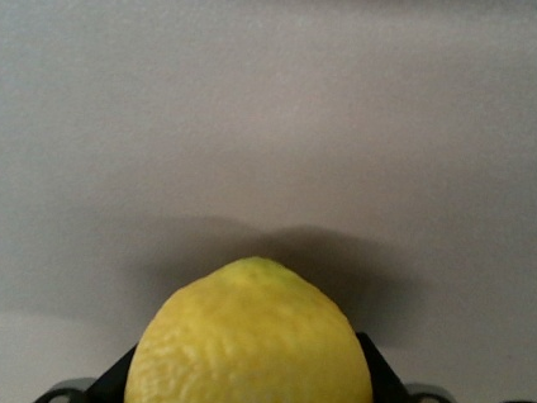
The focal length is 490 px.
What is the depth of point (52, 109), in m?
0.131
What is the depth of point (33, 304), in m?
0.168
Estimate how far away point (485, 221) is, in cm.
13.4
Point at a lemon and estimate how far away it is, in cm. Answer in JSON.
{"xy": [248, 384], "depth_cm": 9.6}
